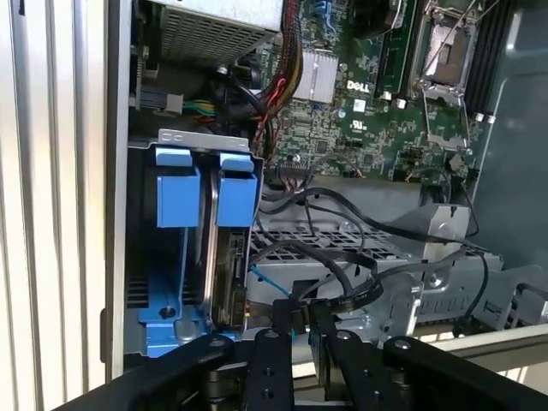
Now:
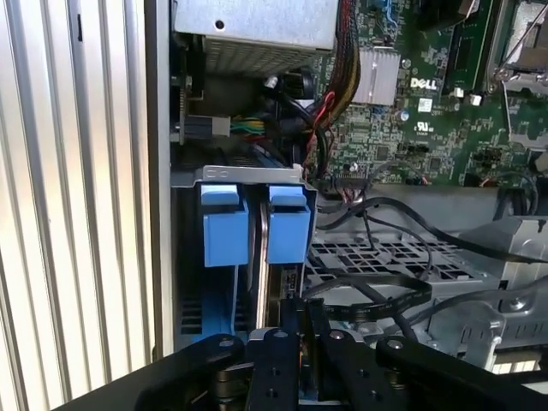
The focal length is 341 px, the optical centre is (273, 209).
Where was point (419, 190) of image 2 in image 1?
[354, 183]
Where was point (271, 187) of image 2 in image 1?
[222, 155]
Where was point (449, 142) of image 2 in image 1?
[380, 140]
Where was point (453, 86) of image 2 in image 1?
[382, 90]
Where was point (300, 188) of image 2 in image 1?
[248, 156]
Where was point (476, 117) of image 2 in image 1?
[402, 120]
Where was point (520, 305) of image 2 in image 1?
[437, 282]
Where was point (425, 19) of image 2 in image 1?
[359, 28]
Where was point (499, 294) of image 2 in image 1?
[420, 267]
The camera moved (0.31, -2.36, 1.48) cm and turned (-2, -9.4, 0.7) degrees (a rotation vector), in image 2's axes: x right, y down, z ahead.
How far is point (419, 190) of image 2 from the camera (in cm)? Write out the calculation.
In image 1: (354, 183)
Lens distortion: small
With the camera's turn undone = (354, 183) rotated by (2, 9.4, -0.7) degrees = (416, 168)
Parallax in y = 168 − 190 = -22 px
Pixels from centre = 168 − 209 = -41 px
Depth = (focal length × move down − pixels from centre × move ahead) / parallax = (341 × (-2.36) − (-41) × 1.48) / (-22) = (-804.76 − (-60.68)) / (-22) = -744.08 / (-22) = 33.8 cm
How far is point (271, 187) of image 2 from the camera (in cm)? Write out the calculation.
In image 1: (222, 155)
Lens distortion: small
With the camera's turn undone = (222, 155) rotated by (2, 9.4, -0.7) degrees = (277, 144)
Parallax in y = 144 − 187 = -43 px
Pixels from centre = 144 − 209 = -65 px
Depth = (focal length × move down − pixels from centre × move ahead) / parallax = (341 × (-2.36) − (-65) × 1.48) / (-43) = (-804.76 − (-96.2)) / (-43) = -708.56 / (-43) = 16.5 cm
